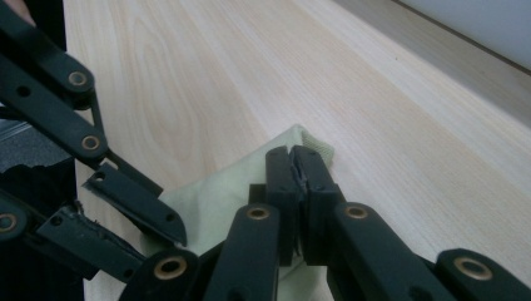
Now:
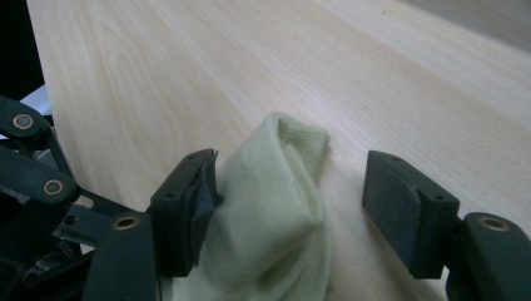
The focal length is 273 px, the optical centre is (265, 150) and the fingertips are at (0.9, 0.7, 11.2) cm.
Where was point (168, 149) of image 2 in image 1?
[182, 139]
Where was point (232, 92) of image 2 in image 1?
[251, 99]
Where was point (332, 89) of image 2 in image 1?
[343, 114]
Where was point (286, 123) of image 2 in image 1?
[305, 136]
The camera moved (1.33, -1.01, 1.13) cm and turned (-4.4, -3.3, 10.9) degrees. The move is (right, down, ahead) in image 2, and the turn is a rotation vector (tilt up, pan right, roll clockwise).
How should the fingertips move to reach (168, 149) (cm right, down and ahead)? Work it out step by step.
Match in image 1: (182, 139)
Lens distortion: small
Corrected for the turn = (182, 139) rotated by (4.4, 3.3, -10.9) degrees = (196, 133)
Shift in x = 196 - 168 = 28 px
Pixels from centre = 196 - 265 = -69 px
Depth = (focal length * move right - pixels from centre * move ahead) / shift = (273 * 1.33 - (-69) * 1.13) / 28 = (363.09 - (-77.97)) / 28 = 441.06 / 28 = 15.8 cm
Right of the camera = (x - centre x) * depth / focal length = (168 - 265) * 15.8 / 273 = -5.6 cm
Down from the camera = (y - centre y) * depth / focal length = (149 - 150) * 15.8 / 273 = -0.1 cm
Offset = (right, down, depth) - fingertips = (-5.6, -0.1, 15.8) - (0.9, 0.7, 11.2) = (-6.5, -0.8, 4.6) cm
If I closed now, would that point be between the fingertips? no
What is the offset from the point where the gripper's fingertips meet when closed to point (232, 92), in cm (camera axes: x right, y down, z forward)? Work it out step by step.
Match in image 1: (251, 99)
Lens distortion: small
Corrected for the turn = (251, 99) rotated by (4.4, 3.3, -10.9) degrees = (255, 79)
Shift in x = 255 - 232 = 23 px
Pixels from centre = 255 - 265 = -10 px
Depth = (focal length * move right - pixels from centre * move ahead) / shift = (273 * 1.33 - (-10) * 1.13) / 23 = (363.09 - (-11.3)) / 23 = 374.39 / 23 = 16.3 cm
Right of the camera = (x - centre x) * depth / focal length = (232 - 265) * 16.3 / 273 = -2.0 cm
Down from the camera = (y - centre y) * depth / focal length = (92 - 150) * 16.3 / 273 = -3.5 cm
Offset = (right, down, depth) - fingertips = (-2.0, -3.5, 16.3) - (0.9, 0.7, 11.2) = (-2.9, -4.2, 5.1) cm
If I closed now, would that point be between the fingertips? no
